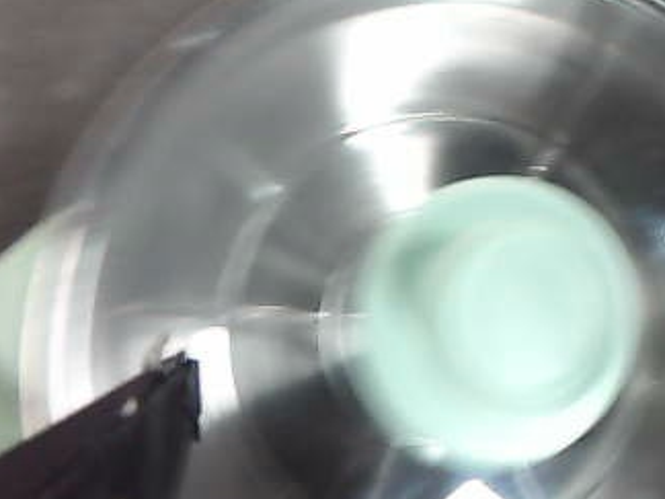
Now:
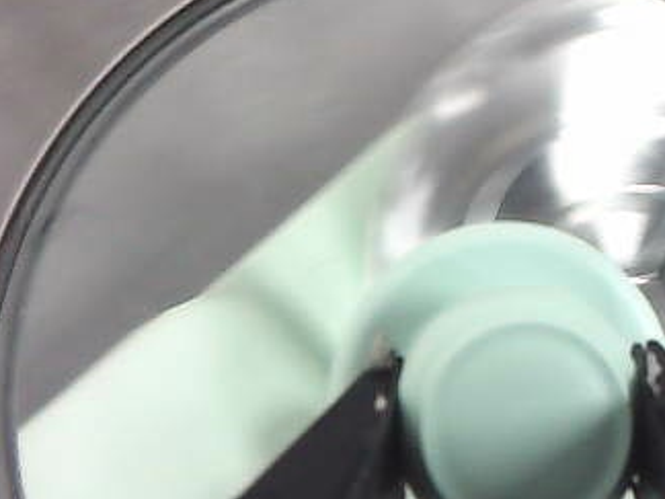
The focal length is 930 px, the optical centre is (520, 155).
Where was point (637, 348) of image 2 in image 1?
moved
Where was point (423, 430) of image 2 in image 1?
moved
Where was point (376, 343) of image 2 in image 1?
moved
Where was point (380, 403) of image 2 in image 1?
on the gripper
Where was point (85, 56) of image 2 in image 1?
out of view
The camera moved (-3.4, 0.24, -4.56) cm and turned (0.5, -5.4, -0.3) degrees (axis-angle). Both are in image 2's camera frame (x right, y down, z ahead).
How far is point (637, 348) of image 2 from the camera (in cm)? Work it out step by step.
In image 1: it moved, so can't triangulate
Depth ≈ 11.7 cm
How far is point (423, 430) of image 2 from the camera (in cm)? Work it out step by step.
In image 1: it moved, so can't triangulate
Depth ≈ 10.4 cm
